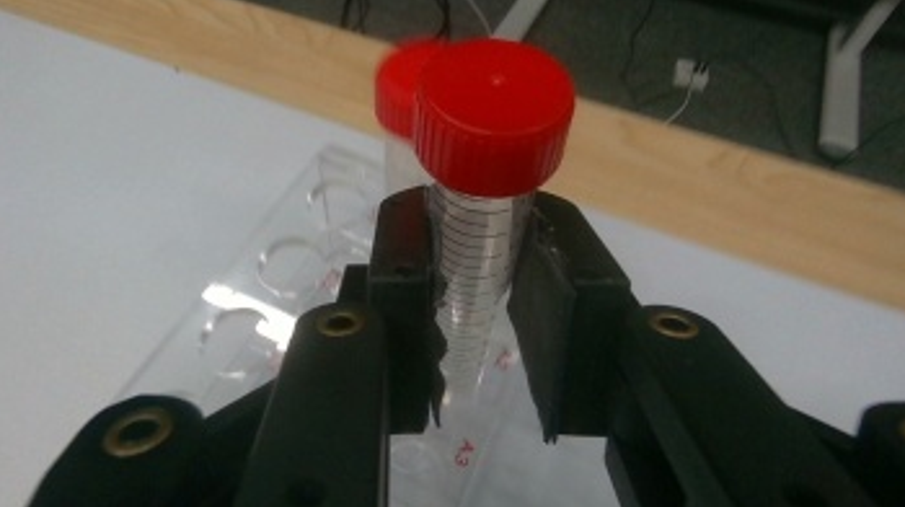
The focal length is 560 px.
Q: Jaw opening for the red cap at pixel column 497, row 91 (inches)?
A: Approximately 0.7 inches
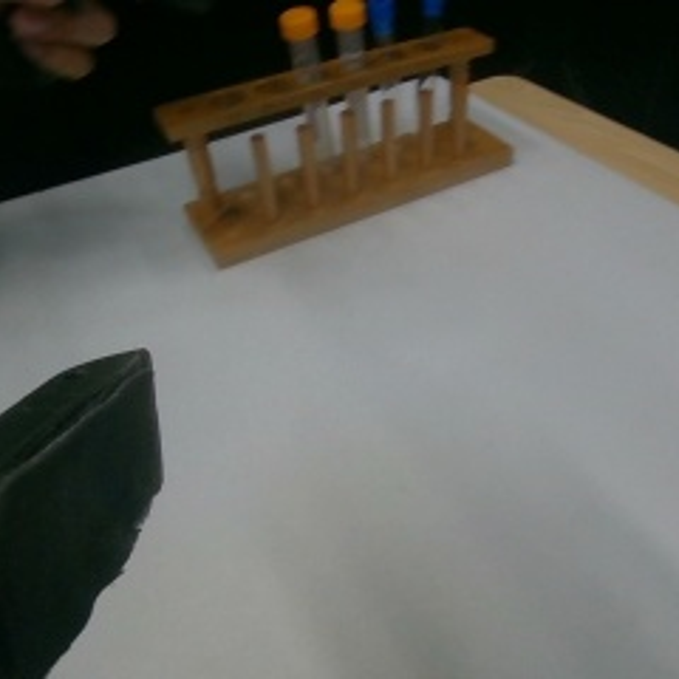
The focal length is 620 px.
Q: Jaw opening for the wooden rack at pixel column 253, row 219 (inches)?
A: Approximately 3.8 inches
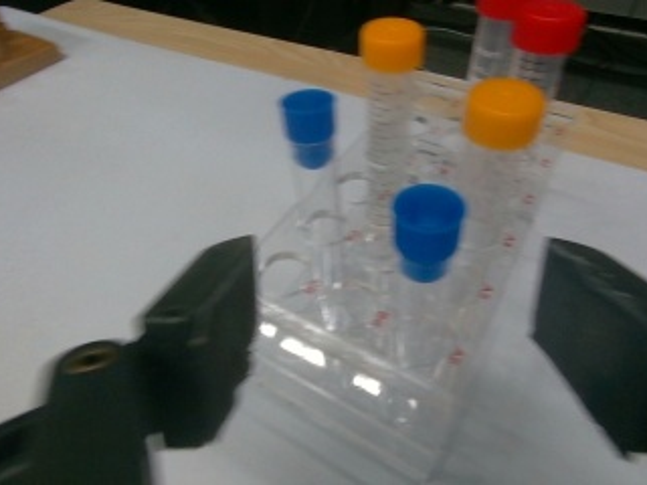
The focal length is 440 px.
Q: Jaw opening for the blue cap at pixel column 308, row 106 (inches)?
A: Approximately 0.6 inches
